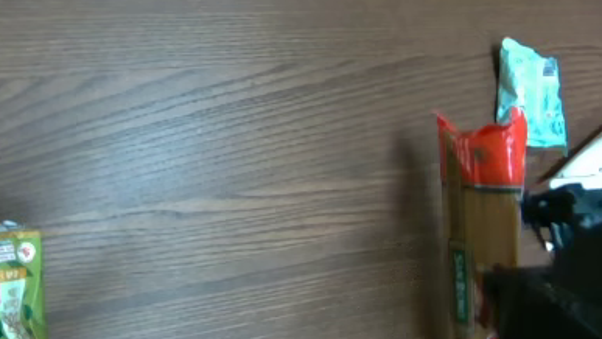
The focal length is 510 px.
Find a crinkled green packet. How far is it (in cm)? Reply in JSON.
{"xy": [528, 70], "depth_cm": 57.4}
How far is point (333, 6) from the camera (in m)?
0.54
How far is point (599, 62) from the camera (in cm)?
64.5
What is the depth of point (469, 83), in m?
0.57
